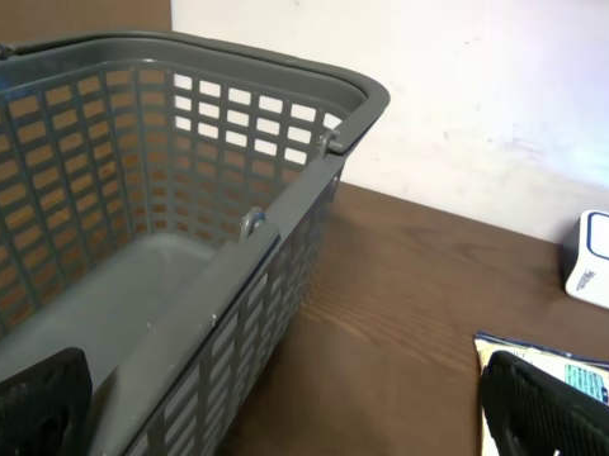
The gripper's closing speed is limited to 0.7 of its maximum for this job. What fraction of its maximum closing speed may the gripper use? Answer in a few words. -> 0.7 of maximum
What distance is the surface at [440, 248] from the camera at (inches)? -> 25.2
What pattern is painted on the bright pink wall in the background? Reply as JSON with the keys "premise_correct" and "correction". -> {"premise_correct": false, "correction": "The wall is white and plain, not bright pink with a painted pattern."}
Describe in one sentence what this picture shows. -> A robot gripper's dark fingers frame a brown wooden surface holding a grey plastic container with grid-like sides, with a flat printed item and a white object to the right.
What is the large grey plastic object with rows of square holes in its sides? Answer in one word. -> Basket
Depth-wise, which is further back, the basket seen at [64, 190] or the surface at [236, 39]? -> surface at [236, 39]
